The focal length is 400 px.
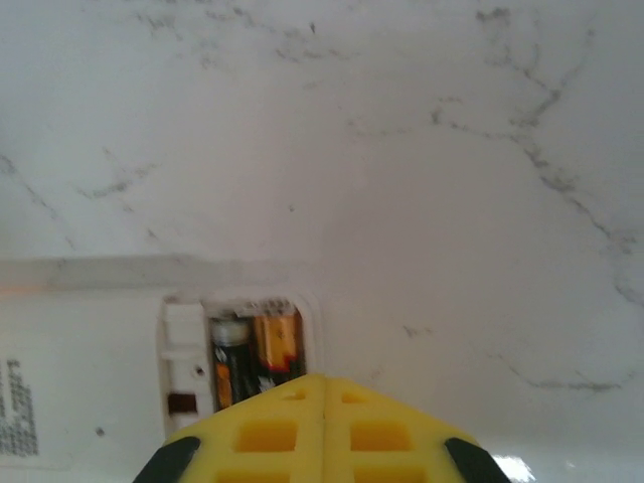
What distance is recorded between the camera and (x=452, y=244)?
0.093 meters

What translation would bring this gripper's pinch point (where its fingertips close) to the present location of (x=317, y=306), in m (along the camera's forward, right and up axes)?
(0.008, -0.002, 0.020)

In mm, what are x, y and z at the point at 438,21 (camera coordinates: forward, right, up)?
(90, 27, 51)

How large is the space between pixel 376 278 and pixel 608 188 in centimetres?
5.5

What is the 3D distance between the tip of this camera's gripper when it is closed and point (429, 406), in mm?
27

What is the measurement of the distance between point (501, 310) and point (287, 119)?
6.9 centimetres

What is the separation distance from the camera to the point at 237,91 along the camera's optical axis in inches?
3.95

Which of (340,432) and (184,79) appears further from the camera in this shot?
(184,79)

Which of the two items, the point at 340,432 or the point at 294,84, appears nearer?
the point at 340,432

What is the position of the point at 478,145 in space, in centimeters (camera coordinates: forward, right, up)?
(9.0, 3.6, 2.3)

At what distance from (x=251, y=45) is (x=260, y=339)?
0.238 feet

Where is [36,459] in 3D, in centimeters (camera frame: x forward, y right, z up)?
(10.1, -7.3, -5.5)

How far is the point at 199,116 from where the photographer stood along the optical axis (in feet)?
0.337

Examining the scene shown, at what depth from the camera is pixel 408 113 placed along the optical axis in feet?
0.304

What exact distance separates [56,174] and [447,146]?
0.107 m

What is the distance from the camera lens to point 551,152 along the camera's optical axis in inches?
3.44

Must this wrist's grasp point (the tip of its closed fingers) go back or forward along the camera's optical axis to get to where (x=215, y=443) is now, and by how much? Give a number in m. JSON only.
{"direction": "back", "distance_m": 0.031}

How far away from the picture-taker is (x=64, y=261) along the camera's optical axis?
0.115 metres

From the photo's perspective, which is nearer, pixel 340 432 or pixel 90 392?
pixel 340 432

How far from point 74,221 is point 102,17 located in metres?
0.056

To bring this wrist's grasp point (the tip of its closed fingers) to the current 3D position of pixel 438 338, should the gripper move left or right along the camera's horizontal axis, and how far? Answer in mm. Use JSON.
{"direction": "right", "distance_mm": 28}

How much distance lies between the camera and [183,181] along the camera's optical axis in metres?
0.105

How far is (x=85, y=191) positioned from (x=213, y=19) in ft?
0.194

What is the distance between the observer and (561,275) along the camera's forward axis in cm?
8.9

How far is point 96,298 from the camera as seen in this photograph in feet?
0.327
